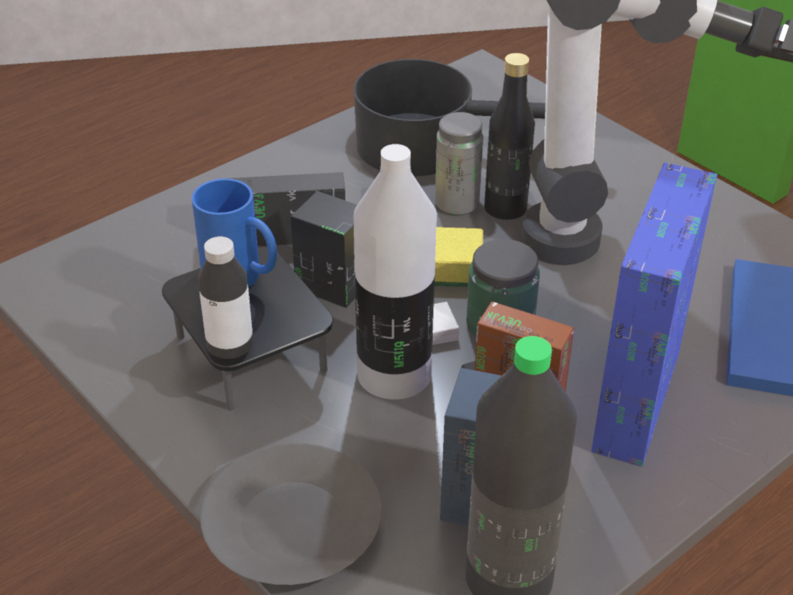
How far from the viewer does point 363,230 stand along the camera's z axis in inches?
49.98

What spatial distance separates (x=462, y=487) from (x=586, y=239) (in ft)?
1.561

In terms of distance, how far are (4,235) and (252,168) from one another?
141.7cm

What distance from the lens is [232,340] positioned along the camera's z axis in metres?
1.329

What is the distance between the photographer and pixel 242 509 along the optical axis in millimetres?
1280

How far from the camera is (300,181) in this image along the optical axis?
5.207ft

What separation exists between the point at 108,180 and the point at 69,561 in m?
1.207

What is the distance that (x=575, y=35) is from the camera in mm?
1399

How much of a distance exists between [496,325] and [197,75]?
2.478 meters

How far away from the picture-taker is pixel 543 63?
141.92 inches

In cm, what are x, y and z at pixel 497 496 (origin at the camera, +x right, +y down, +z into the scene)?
(9.0, 17.7, 108.8)

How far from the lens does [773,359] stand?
56.49 inches

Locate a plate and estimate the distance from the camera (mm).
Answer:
[290,514], 1277 mm

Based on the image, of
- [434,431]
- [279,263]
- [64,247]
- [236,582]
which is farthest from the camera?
[236,582]

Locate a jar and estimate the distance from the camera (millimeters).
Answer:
(458,163), 1617 millimeters

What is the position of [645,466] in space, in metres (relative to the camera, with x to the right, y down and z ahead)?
(0.272, 0.184, 1.335)

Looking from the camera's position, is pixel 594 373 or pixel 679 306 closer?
pixel 679 306

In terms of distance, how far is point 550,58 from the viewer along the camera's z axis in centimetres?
144.0

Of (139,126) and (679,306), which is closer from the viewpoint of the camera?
(679,306)
